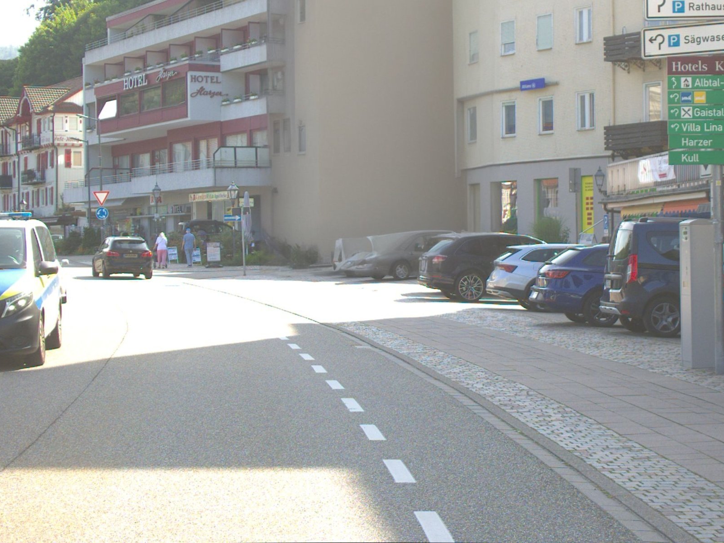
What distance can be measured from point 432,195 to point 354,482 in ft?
220

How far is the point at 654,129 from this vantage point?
204 feet

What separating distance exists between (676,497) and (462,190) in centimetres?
6514

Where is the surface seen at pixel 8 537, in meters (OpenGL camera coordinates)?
(-1.83, -1.37, -8.04)

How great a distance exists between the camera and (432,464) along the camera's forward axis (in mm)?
10789

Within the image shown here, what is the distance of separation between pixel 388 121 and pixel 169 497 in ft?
232

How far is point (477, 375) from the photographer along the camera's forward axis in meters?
17.9

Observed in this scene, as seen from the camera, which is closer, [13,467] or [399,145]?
[13,467]

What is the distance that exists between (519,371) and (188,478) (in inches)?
346

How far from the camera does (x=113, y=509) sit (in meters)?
8.87

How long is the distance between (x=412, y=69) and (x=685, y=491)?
69.0 metres

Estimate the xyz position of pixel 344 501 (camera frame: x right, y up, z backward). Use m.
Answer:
(-0.11, -1.36, -9.24)

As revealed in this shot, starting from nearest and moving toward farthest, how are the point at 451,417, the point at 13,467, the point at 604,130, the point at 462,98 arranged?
1. the point at 13,467
2. the point at 451,417
3. the point at 604,130
4. the point at 462,98

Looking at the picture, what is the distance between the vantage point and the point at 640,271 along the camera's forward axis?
2370 centimetres

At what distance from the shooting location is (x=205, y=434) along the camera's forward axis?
12302 millimetres

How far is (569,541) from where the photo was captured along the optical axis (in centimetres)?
806

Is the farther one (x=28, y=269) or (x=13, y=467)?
(x=28, y=269)

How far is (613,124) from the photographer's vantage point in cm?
6582

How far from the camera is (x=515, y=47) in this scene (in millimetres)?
71130

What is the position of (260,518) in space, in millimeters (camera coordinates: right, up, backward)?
(-567, -1368, -8647)

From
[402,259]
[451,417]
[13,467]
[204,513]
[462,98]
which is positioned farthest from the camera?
[462,98]

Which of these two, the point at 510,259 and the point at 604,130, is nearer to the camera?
the point at 510,259

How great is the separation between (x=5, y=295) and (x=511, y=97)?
5422 centimetres
